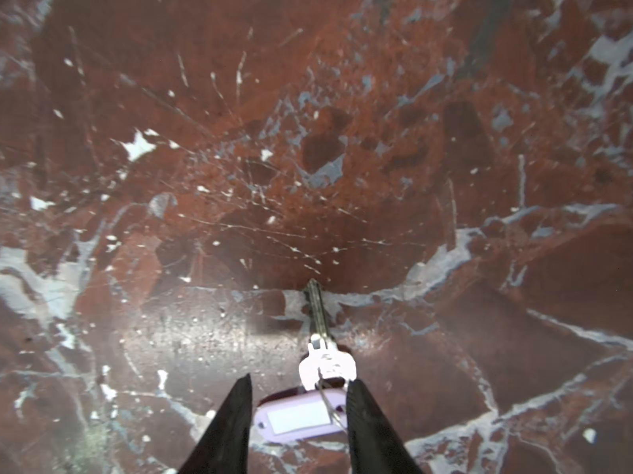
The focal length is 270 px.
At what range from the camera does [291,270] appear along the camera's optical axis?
0.117m

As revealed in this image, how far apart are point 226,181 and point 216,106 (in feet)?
0.091

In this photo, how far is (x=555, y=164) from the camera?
0.116m

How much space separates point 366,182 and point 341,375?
83 mm

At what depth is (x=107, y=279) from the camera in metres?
0.112

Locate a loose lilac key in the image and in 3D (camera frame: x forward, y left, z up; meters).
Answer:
(302, 419), at (0.128, 0.007, -0.082)

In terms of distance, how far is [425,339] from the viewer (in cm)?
12.7

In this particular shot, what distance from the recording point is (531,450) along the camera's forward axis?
0.141 m

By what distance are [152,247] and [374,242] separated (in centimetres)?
9.6

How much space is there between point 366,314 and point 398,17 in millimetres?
111

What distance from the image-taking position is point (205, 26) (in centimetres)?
9.8

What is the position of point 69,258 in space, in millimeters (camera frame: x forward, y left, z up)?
(109, 109, -9)

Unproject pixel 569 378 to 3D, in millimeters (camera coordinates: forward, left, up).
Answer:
(135, -118, -62)

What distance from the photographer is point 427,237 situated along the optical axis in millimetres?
118

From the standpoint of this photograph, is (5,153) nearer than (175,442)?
Yes

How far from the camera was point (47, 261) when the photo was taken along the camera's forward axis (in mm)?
109

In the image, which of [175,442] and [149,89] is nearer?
[149,89]
